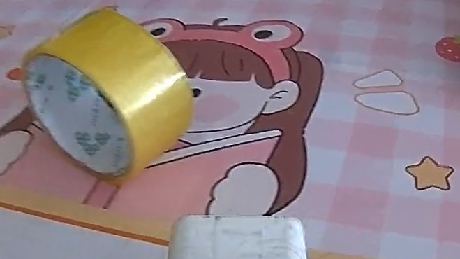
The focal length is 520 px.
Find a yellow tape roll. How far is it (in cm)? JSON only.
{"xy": [109, 91], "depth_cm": 22.8}
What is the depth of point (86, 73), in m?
0.228
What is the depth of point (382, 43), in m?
0.361
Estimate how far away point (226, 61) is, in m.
0.362
